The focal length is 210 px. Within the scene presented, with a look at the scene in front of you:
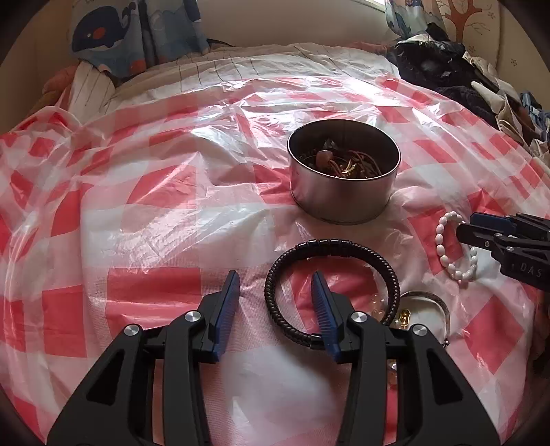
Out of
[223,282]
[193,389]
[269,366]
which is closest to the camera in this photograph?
[193,389]

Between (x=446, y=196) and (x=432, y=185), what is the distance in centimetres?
1.9

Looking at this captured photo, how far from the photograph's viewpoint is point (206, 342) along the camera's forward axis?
0.225 feet

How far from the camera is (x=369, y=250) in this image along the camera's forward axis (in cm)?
12.7

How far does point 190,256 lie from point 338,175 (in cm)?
12.9

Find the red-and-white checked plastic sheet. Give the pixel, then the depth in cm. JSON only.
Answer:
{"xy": [155, 206], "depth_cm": 13.8}

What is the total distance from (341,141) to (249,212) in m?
0.126

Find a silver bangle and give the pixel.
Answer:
[438,298]

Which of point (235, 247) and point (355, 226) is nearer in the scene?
point (235, 247)

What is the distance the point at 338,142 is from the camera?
20.4 cm

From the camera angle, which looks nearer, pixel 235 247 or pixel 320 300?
pixel 320 300

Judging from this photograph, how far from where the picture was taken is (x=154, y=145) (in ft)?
0.655

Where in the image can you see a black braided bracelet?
(330, 244)

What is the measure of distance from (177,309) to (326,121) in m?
0.204

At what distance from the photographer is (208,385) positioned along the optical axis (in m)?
0.074

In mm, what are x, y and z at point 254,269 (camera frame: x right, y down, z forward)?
(-11, 28, 127)

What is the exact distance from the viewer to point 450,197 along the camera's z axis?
0.162m

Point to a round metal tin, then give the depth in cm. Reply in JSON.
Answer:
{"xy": [344, 196], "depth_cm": 14.6}

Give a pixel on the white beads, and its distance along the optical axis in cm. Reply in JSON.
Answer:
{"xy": [438, 240], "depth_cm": 14.1}

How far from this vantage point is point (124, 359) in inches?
1.93

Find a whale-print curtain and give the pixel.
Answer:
[103, 34]

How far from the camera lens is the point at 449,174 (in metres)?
0.185

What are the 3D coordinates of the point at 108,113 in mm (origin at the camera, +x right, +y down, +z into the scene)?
(-328, -219, 280)
